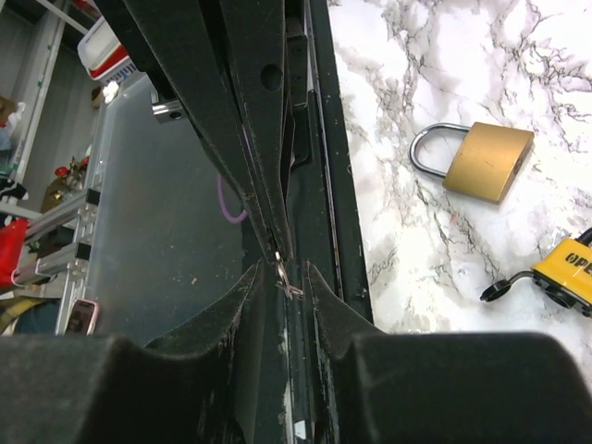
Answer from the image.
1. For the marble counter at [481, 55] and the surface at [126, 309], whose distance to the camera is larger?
The surface at [126, 309]
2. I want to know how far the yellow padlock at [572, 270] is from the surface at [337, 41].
392 millimetres
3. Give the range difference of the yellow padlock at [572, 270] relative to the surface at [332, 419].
182 millimetres
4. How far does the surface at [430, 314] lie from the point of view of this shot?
315 millimetres
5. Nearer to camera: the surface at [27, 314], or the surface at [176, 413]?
The surface at [176, 413]
